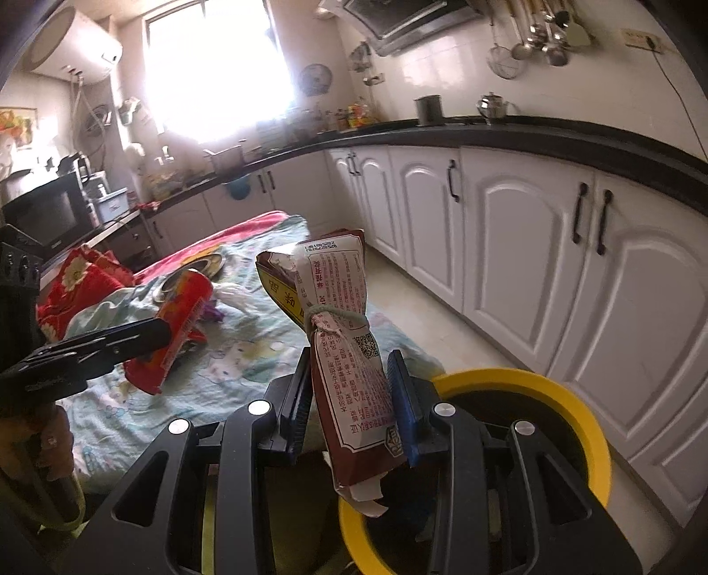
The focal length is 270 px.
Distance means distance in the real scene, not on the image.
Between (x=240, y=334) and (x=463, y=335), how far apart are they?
0.88 m

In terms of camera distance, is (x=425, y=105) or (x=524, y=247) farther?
(x=425, y=105)

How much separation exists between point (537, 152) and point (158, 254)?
1.91 meters

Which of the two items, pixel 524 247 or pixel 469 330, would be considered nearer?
pixel 524 247

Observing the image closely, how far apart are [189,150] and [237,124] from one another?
451mm

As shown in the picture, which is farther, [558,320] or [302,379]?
[558,320]

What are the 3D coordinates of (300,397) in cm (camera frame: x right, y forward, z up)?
(-1.8, 8.7, -3.7)

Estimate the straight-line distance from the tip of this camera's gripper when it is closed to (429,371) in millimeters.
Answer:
193

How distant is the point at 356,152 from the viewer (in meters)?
1.23

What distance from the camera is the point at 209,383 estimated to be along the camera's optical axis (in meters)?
0.28

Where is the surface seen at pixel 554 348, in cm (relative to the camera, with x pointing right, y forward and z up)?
(52.9, 55.2, -15.2)

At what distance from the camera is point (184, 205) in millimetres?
1434

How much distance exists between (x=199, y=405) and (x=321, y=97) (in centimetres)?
238.5

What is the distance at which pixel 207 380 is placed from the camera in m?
0.29

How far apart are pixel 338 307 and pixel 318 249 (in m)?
0.03

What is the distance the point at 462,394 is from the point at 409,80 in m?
1.79

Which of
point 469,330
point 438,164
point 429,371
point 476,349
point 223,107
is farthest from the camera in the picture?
point 223,107

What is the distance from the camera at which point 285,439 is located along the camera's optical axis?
6.9cm

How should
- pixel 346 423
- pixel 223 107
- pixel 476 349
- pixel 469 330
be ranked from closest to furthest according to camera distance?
pixel 346 423 < pixel 476 349 < pixel 469 330 < pixel 223 107

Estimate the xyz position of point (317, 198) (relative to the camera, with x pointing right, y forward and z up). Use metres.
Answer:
(-0.230, 1.757, 0.618)

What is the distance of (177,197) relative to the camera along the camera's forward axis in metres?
1.40

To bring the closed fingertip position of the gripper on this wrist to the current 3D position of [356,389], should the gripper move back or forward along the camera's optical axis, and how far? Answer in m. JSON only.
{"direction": "back", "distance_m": 0.038}

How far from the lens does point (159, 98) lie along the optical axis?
137.3 centimetres

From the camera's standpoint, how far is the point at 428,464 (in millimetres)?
63

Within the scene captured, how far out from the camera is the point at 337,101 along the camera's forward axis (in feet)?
6.24

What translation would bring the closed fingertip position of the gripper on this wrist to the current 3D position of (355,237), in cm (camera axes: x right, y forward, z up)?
(0.1, 0.8, 6.3)

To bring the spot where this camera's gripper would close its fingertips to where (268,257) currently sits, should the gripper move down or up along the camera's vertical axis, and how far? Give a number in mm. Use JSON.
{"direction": "up", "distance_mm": 53}
